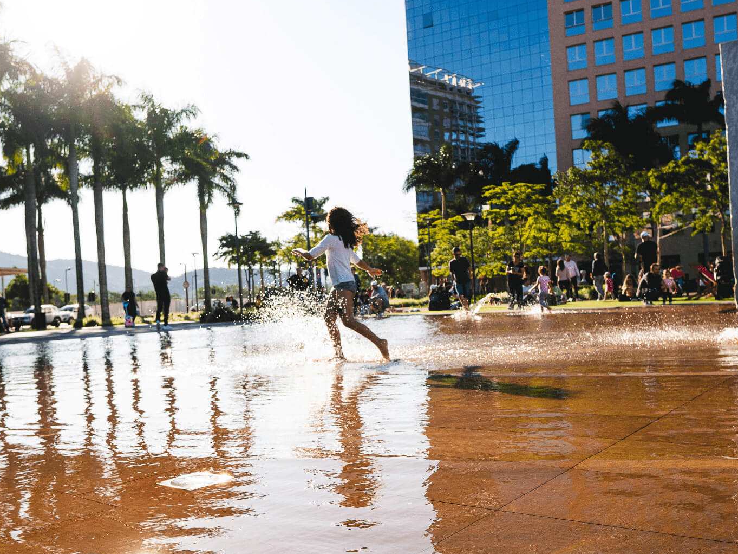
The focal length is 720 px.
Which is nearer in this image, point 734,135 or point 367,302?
point 734,135

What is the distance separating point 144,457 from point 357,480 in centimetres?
128

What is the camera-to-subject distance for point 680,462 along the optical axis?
9.42 feet

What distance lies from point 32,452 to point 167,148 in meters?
38.3

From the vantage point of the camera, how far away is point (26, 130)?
34024mm

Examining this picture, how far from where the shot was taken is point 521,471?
291 cm

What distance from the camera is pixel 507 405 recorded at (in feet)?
14.9

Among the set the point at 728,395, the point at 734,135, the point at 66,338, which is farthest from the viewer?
the point at 66,338

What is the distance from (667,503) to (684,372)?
11.2 feet

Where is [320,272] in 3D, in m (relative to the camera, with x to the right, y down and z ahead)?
(-2.66, -0.25, 40.05)

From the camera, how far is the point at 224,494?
2.85 meters

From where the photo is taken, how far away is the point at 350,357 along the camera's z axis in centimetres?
856

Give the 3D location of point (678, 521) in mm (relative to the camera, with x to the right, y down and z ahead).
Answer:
(944, 744, 2202)

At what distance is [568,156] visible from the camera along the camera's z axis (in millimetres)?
64594

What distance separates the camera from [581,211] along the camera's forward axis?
1806 inches

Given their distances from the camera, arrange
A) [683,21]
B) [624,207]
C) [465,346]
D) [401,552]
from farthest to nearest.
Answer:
1. [683,21]
2. [624,207]
3. [465,346]
4. [401,552]

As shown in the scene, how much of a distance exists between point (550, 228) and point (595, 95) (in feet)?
68.5

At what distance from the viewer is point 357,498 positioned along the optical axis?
2678mm

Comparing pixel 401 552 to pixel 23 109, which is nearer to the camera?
pixel 401 552

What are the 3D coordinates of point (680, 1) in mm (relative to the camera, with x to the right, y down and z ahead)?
(25123, -22127, 58118)

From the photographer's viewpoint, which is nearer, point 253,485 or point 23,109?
point 253,485

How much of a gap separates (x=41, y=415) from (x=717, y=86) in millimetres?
60817

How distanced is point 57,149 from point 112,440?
115 feet
